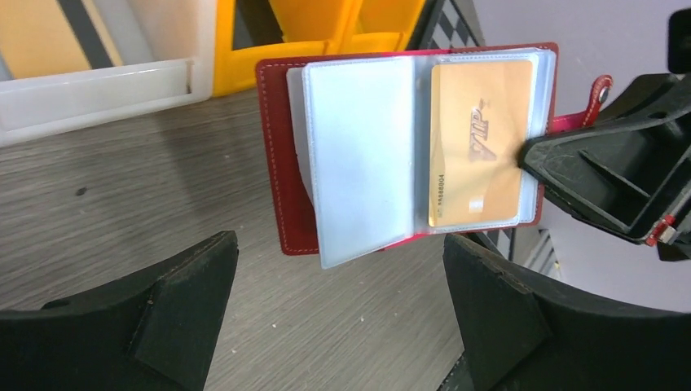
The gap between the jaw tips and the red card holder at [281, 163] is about 4.7 cm.
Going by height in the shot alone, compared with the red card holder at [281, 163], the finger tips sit lower.
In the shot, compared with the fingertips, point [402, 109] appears higher.
